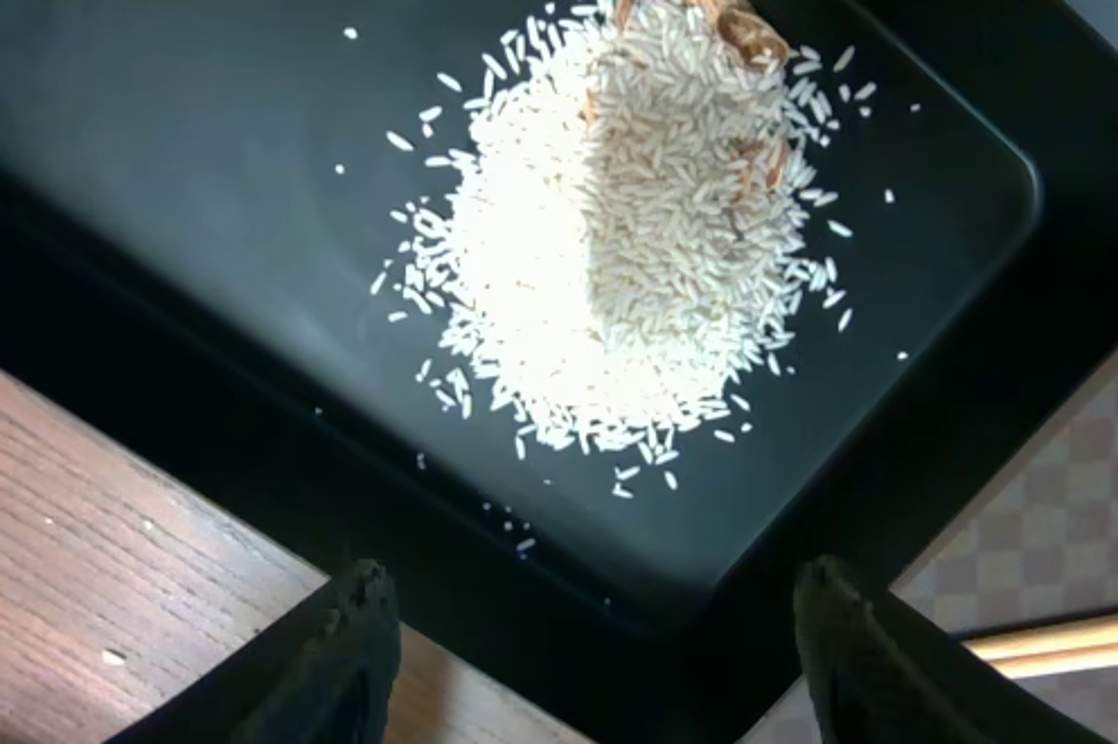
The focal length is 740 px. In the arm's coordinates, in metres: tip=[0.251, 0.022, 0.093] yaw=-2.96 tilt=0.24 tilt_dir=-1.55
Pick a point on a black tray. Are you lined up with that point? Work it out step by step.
Black tray: at (138, 82)
Spot straight below the gripper: (573, 383)
Gap right in the picture ≈ -0.106 m
Gap up in the picture ≈ 0.075 m
Picture right, in the arm's axes = (cos(yaw), sin(yaw)) = (cos(-2.96), sin(-2.96)) = (-0.984, -0.181)
Picture up, in the arm's axes = (-sin(yaw), cos(yaw)) = (0.181, -0.984)
Move = gap right × picture right + gap up × picture up = -0.106 × (-0.984, -0.181) + 0.075 × (0.181, -0.984) = (0.118, -0.055) m
Goal = tip + move = (0.251, 0.022) + (0.118, -0.055) = (0.369, -0.033) m
Length of the move = √(0.118² + (-0.055)²) = 0.130 m
Lined up (within 0.02 m)? 0.130 ≥ 0.02, so no
